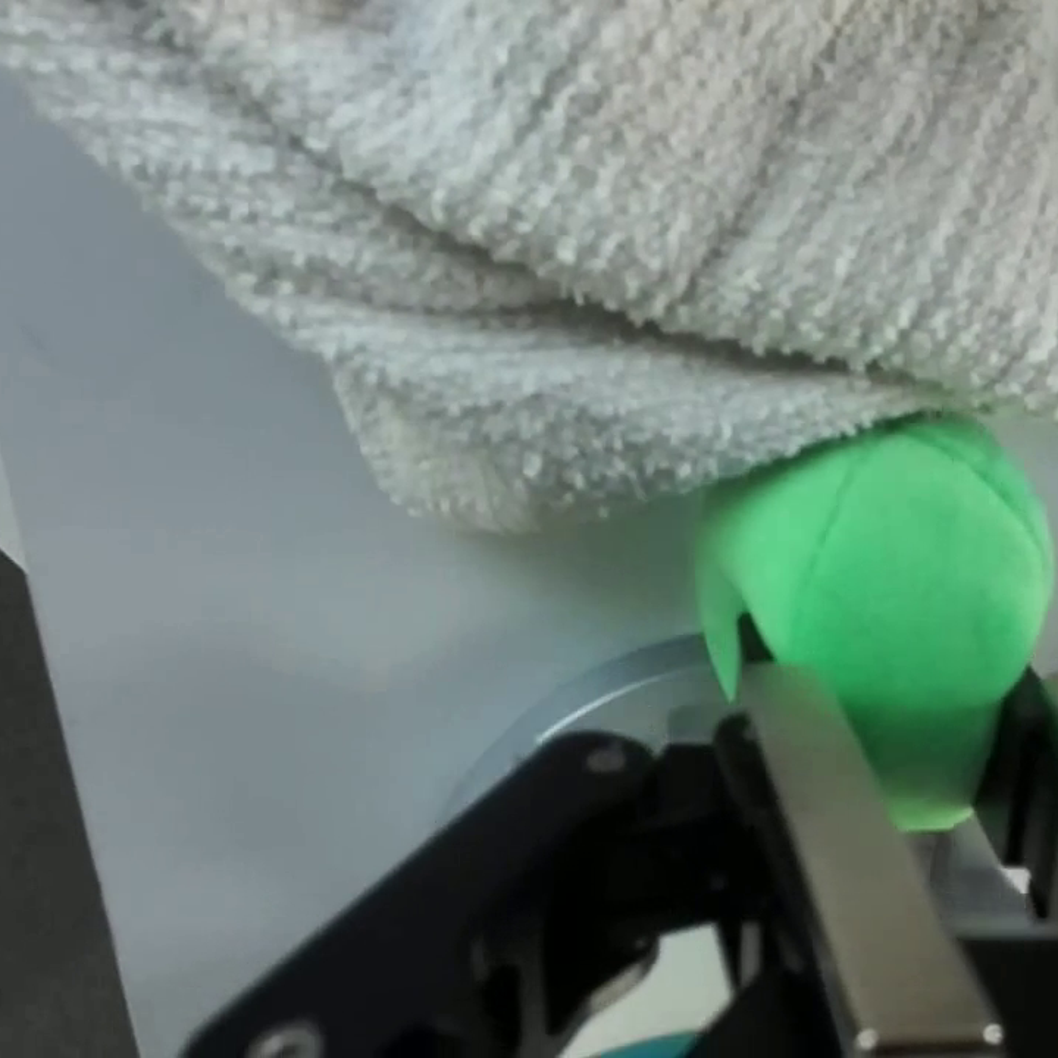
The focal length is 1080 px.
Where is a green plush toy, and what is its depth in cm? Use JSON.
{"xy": [877, 541], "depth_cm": 14.2}
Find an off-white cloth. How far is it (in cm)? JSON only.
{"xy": [654, 237], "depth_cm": 13.3}
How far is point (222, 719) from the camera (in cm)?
19.8
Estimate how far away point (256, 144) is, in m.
0.127
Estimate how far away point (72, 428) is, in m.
0.171
